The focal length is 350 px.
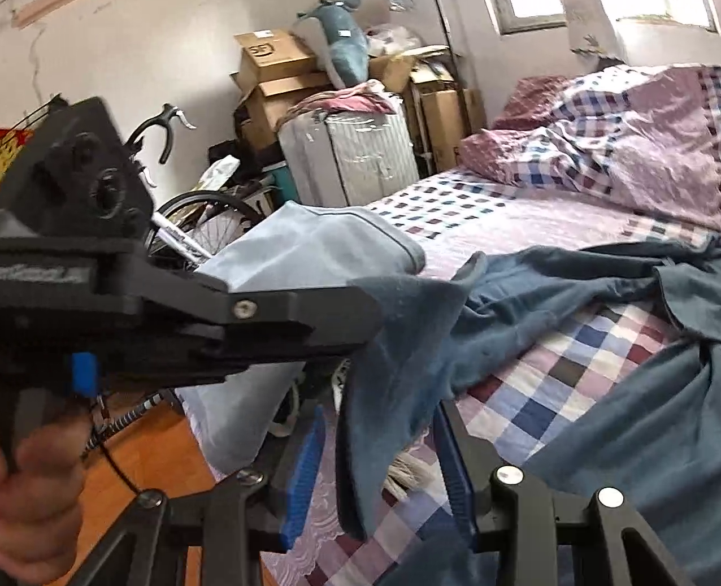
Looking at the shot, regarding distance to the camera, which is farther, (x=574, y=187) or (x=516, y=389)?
(x=574, y=187)

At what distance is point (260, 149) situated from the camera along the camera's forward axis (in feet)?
4.885

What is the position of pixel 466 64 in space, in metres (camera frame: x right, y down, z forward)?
(0.461, -1.059, 1.292)

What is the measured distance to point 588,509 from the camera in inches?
2.27

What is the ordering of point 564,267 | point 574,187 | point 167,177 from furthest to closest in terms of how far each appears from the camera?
point 167,177, point 574,187, point 564,267

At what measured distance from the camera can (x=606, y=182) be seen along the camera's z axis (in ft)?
1.632

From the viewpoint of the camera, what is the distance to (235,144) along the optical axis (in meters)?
1.558

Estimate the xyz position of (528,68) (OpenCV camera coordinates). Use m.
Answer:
(0.658, -0.932, 1.077)

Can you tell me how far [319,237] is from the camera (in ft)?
1.050

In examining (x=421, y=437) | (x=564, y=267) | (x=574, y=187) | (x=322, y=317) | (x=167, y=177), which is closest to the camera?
(x=322, y=317)

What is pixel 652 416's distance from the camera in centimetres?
15.0

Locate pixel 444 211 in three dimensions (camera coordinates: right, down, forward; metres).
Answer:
(0.156, -0.156, 0.631)

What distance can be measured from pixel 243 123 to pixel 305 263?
153.3 centimetres

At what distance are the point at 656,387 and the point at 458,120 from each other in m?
1.370

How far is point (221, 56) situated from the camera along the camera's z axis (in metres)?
1.430

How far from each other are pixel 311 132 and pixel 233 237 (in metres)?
0.554

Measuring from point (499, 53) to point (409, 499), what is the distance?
5.260 feet

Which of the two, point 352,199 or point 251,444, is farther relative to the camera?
point 352,199

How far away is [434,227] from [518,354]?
0.351m

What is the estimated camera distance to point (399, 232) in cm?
29.9

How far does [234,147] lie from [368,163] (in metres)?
0.803

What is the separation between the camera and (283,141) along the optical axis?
1.246 meters

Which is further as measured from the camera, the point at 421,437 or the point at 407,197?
the point at 407,197
